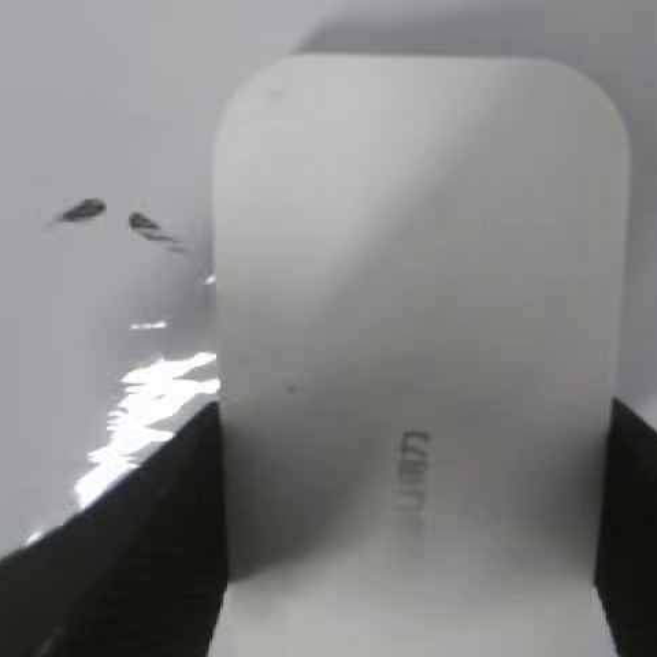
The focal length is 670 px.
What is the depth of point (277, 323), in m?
0.102
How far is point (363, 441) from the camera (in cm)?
10.5
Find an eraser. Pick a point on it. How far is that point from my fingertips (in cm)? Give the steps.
Where the fingertips would meet: at (410, 444), depth ≈ 12.1 cm
Eraser: at (420, 315), depth ≈ 10.2 cm
Forward = object depth - fingertip depth = 10.2 - 12.1 = -1.9 cm
Right of the fingertips ≈ 0.2 cm
Down from the fingertips ≈ -2.4 cm
Straight-line distance = √(forward² + right² + down²) = √((-1.9)² + 0.2² + (-2.4)²) = 3.1 cm
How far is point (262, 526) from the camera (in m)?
0.106
